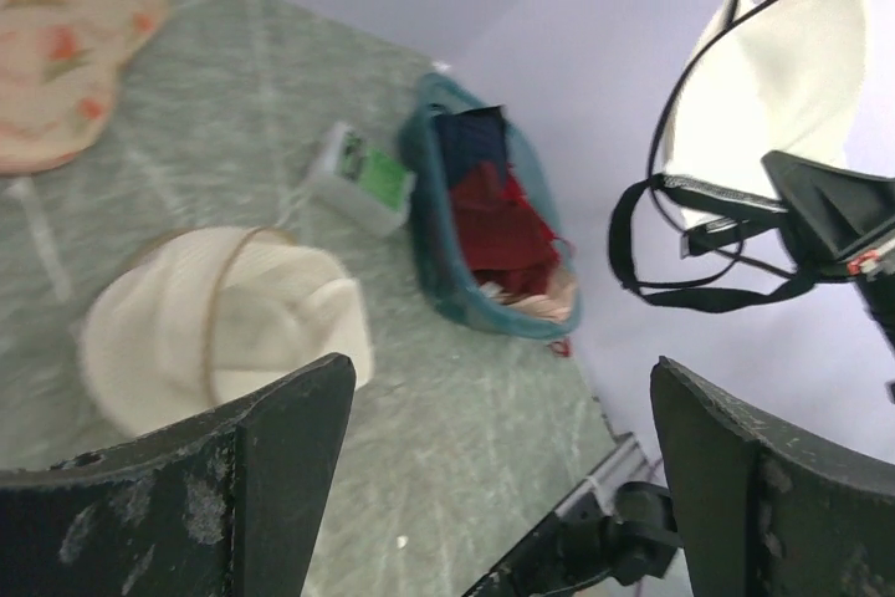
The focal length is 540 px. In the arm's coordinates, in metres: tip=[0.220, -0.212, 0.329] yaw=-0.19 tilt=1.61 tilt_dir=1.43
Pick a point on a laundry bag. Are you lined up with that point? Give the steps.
Laundry bag: pixel (485, 314)
Where the gripper would land if lowered straight down: (95, 577)
Offset right in the image: about 0.210 m
Offset up in the image: about 0.293 m
Image right, in the arm's axes = (cos(yaw), sin(yaw)) = (cos(-0.19), sin(-0.19)) = (0.982, -0.189)
Image up, in the arm's axes = (-sin(yaw), cos(yaw)) = (0.189, 0.982)
Move = offset right * image right + offset up * image up = 0.210 * (0.982, -0.189) + 0.293 * (0.189, 0.982) = (0.262, 0.248) m
Goal = tip + move = (0.220, -0.212) + (0.262, 0.248) = (0.482, 0.036) m
Distance to move = sqrt(0.262^2 + 0.248^2) = 0.361 m
Lined up (within 0.02 m)? 0.361 >= 0.02, so no
